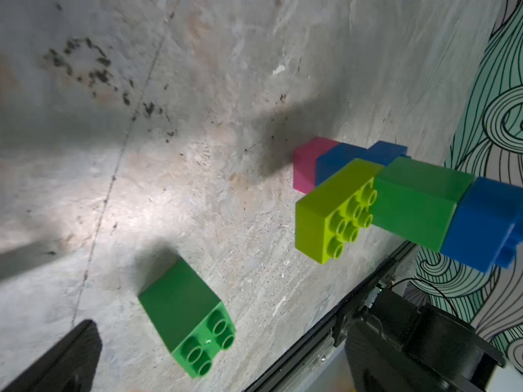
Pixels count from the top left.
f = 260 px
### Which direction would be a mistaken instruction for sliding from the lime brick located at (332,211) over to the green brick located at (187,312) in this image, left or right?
right

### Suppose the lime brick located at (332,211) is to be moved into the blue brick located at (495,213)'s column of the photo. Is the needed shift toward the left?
no

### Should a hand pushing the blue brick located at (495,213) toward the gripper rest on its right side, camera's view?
yes

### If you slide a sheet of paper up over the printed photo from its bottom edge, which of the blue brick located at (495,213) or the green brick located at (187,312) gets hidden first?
the green brick

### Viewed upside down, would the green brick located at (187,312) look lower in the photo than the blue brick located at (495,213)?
no

